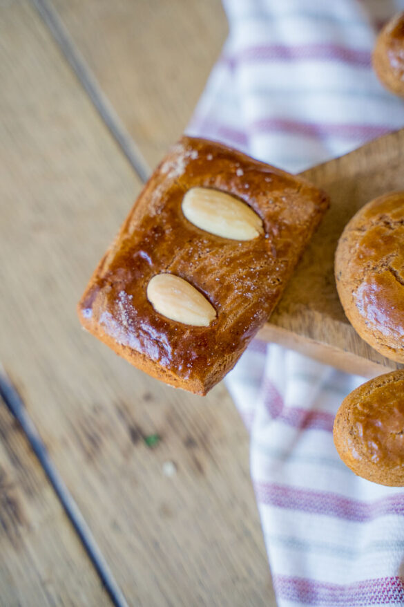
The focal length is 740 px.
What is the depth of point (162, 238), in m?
0.197
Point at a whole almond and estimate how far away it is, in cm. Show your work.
Pixel: (221, 214)
Endpoints: (183, 198), (263, 231)
Span in pixels = √((263 − 183)² + (231 − 198)²) = 87 px
Actual span ≈ 2.3 cm
Depth = focal length × actual span ÷ span in pixels = 740 × 2.3 ÷ 87 = 19.6 cm
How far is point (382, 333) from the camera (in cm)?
18.4
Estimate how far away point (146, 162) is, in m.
0.251
